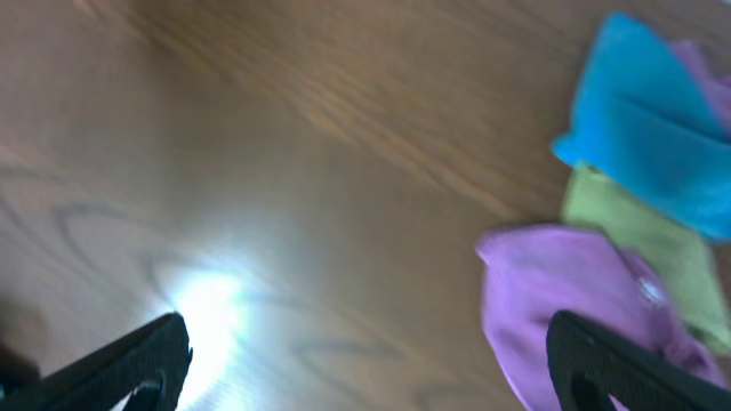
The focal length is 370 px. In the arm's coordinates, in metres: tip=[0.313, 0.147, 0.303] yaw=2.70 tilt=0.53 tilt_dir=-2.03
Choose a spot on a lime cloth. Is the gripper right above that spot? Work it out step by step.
Lime cloth: pixel (602, 209)
Spot straight below the gripper: (359, 265)
Error right in the picture ≈ 0.255 m
Error up in the picture ≈ 0.062 m
Picture right, in the arm's axes = (cos(yaw), sin(yaw)) = (cos(2.70), sin(2.70)) = (-0.904, 0.427)
Picture up, in the arm's axes = (-sin(yaw), cos(yaw)) = (-0.427, -0.904)
Move = error right × picture right + error up × picture up = 0.255 × (-0.904, 0.427) + 0.062 × (-0.427, -0.904) = (-0.257, 0.053) m
Goal = tip + move = (0.313, 0.147) + (-0.257, 0.053) = (0.056, 0.200) m
Distance to move = √((-0.257)² + 0.053²) = 0.262 m
Lined up (within 0.02 m)? 0.262 ≥ 0.02, so no
